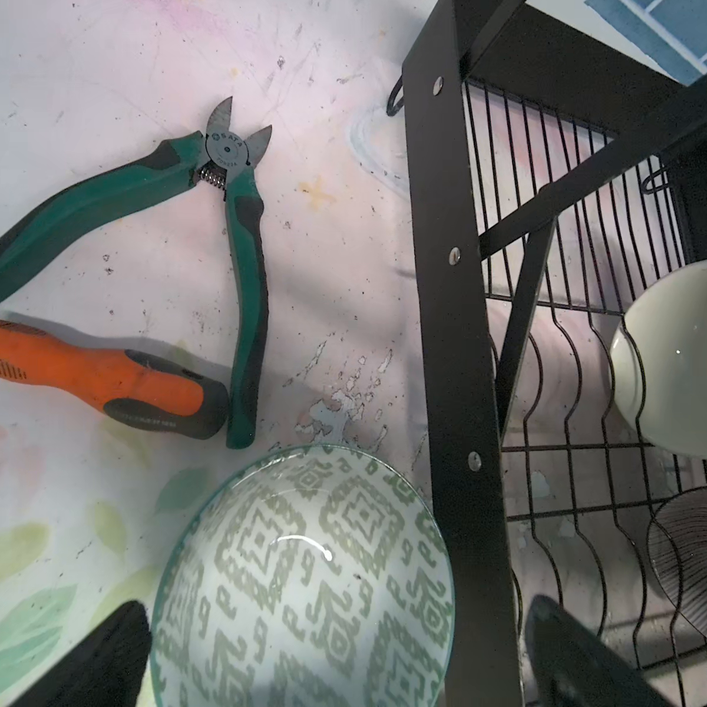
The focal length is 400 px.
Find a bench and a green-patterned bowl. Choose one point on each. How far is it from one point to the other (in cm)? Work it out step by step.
Bench: pixel (58, 61), depth ≈ 20.4 cm
Green-patterned bowl: pixel (303, 581), depth ≈ 19.5 cm
Offset in the image plane ≈ 27.6 cm
Depth offset = 20.4 − 19.5 = 0.9 cm
Total distance = √(offset in the image plane² + depth offset²) = √(27.6² + 0.9²) = 27.6 cm
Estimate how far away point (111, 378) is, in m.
0.162
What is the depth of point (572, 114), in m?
0.317
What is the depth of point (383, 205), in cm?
26.2
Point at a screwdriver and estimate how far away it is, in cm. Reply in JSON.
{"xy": [101, 380], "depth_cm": 16.2}
